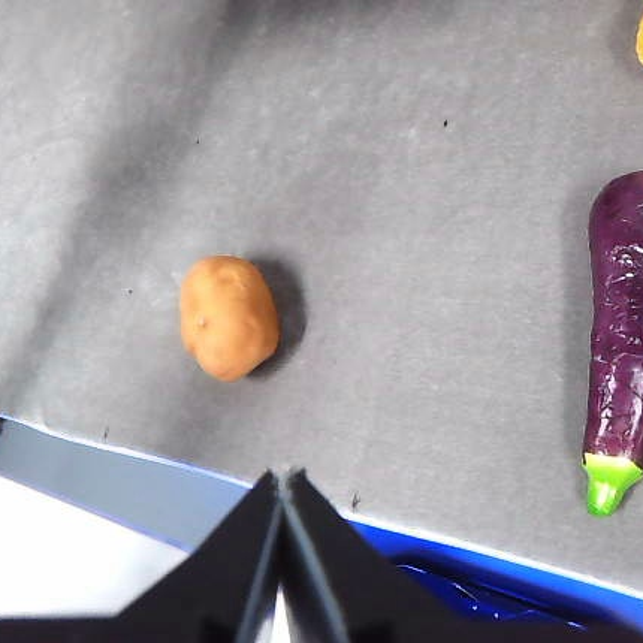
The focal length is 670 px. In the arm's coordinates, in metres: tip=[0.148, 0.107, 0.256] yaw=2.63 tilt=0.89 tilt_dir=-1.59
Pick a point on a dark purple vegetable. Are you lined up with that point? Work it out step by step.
Dark purple vegetable: pixel (637, 220)
Spot straight below the gripper: (536, 578)
Offset right in the picture ≈ 0.074 m
Offset up in the picture ≈ 0.155 m
Picture right, in the arm's axes = (cos(yaw), sin(yaw)) = (cos(2.63), sin(2.63)) = (-0.872, 0.490)
Picture up, in the arm's axes = (-sin(yaw), cos(yaw)) = (-0.490, -0.872)
Move = offset right · picture right + offset up · picture up = 0.074 · (-0.872, 0.490) + 0.155 · (-0.490, -0.872) = (-0.140, -0.099) m
Target = tip + move = (0.148, 0.107) + (-0.140, -0.099) = (0.008, 0.008) m
Distance to move = √((-0.140)² + (-0.099)²) = 0.171 m
Lined up (within 0.02 m)? 0.171 ≥ 0.02, so no
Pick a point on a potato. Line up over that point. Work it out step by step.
Potato: pixel (228, 310)
Spot straight below the gripper: (536, 578)
Offset right in the picture ≈ -0.155 m
Offset up in the picture ≈ 0.160 m
Picture right, in the arm's axes = (cos(yaw), sin(yaw)) = (cos(2.63), sin(2.63)) = (-0.872, 0.490)
Picture up, in the arm's axes = (-sin(yaw), cos(yaw)) = (-0.490, -0.872)
Move = offset right · picture right + offset up · picture up = -0.155 · (-0.872, 0.490) + 0.160 · (-0.490, -0.872) = (0.057, -0.215) m
Target = tip + move = (0.148, 0.107) + (0.057, -0.215) = (0.205, -0.108) m
Distance to move = √(0.057² + (-0.215)²) = 0.222 m
Lined up to begin with (within 0.02 m)? 0.222 ≥ 0.02, so no
